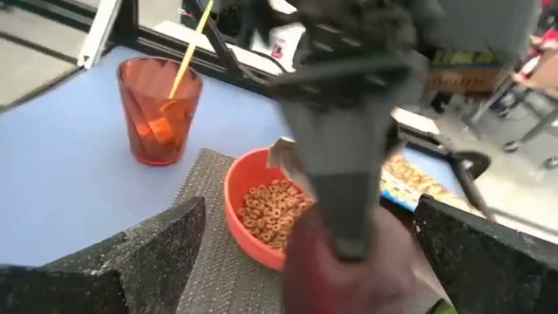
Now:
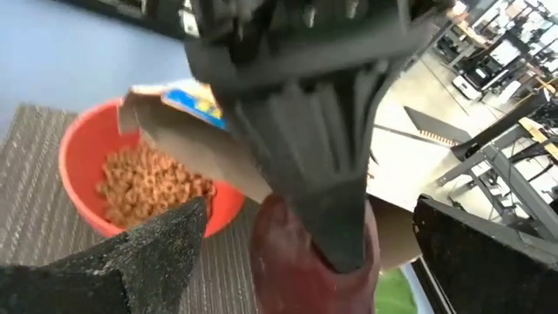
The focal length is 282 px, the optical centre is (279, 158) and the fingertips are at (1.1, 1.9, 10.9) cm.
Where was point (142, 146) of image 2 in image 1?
[274, 186]
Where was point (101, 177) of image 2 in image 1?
[243, 204]
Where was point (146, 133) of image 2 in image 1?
[285, 169]
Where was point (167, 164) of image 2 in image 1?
[291, 203]
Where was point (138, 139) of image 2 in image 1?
[279, 173]
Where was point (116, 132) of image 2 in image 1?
[263, 169]
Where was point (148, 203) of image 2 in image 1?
[272, 230]
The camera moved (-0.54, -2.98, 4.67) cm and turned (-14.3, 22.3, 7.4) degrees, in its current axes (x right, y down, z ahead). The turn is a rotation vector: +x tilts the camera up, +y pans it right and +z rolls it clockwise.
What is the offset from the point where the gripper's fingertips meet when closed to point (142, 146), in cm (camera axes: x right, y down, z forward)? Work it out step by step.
Match in image 1: (274, 186)
Lens distortion: small
Corrected for the turn = (274, 186) rotated by (14.3, -22.3, -7.4) degrees = (156, 122)
Shift in y = 122 − 146 = -24 px
Pixels from centre = 122 − 158 = -36 px
Depth = (focal length × move down − pixels from centre × move ahead) ÷ shift = (282 × (-2.98) − (-36) × 4.67) ÷ (-24) = (-840.36 − (-168.12)) ÷ (-24) = -672.24 ÷ (-24) = 28.0 cm
Right of the camera ≈ -13.8 cm
Down from the camera ≈ -1.2 cm
From the fingertips = (right, down, depth) − fingertips = (-13.8, -1.2, 28.0) − (1.1, 1.9, 10.9) = (-14.9, -3.1, 17.1) cm
Between the fingers? no
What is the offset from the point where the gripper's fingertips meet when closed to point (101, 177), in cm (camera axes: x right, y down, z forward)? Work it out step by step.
Match in image 1: (243, 204)
Lens distortion: small
Corrected for the turn = (243, 204) rotated by (14.3, -22.3, -7.4) degrees = (123, 146)
Shift in y = 146 − 177 = -31 px
Pixels from centre = 146 − 158 = -12 px
Depth = (focal length × move down − pixels from centre × move ahead) ÷ shift = (282 × (-2.98) − (-12) × 4.67) ÷ (-31) = (-840.36 − (-56.04)) ÷ (-31) = -784.32 ÷ (-31) = 25.3 cm
Right of the camera ≈ -16.2 cm
Down from the camera ≈ 1.7 cm
From the fingertips = (right, down, depth) − fingertips = (-16.2, 1.7, 25.3) − (1.1, 1.9, 10.9) = (-17.3, -0.2, 14.4) cm
Between the fingers? no
